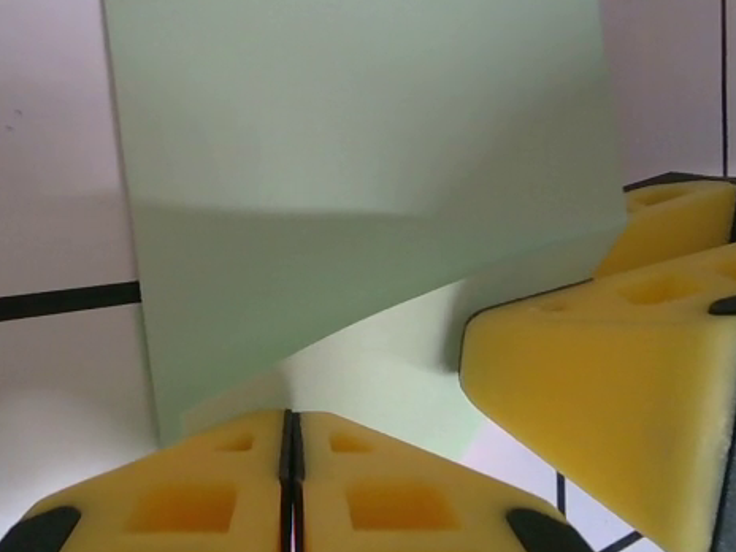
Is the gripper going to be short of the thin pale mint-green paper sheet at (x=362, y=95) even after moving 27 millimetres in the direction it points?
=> Yes
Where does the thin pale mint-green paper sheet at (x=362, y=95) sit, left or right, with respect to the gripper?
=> Right
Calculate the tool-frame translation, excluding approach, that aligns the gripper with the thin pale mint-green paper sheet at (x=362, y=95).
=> Right: 16 millimetres / up: 33 millimetres
